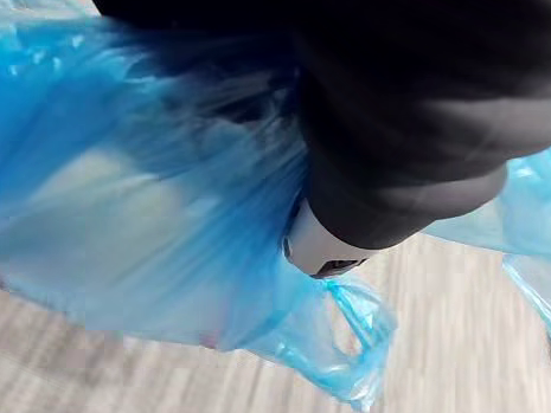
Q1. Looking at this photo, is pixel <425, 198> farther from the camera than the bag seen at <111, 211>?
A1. Nope

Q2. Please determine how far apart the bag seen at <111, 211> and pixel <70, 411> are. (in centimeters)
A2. It's about 59.8 centimeters.

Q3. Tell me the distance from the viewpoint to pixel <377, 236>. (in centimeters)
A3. Approximately 9.2 centimeters.

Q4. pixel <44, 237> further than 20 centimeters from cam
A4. Nope

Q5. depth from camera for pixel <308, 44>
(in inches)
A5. I'd estimate 2.6 inches.

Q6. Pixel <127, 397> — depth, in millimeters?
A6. It's 635 millimeters away.

